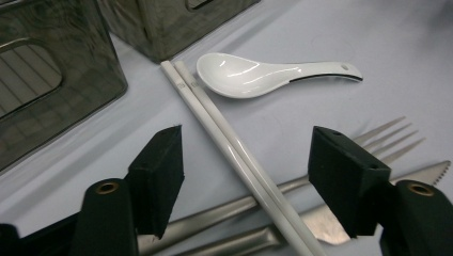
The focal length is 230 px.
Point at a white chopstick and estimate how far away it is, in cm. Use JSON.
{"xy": [297, 235], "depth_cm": 12.2}
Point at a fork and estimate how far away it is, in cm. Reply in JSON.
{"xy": [186, 226], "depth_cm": 12.2}
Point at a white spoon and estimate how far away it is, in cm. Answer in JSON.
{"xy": [239, 77], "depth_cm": 17.1}
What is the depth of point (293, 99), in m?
0.176
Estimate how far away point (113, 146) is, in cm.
14.8
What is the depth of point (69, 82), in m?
0.133
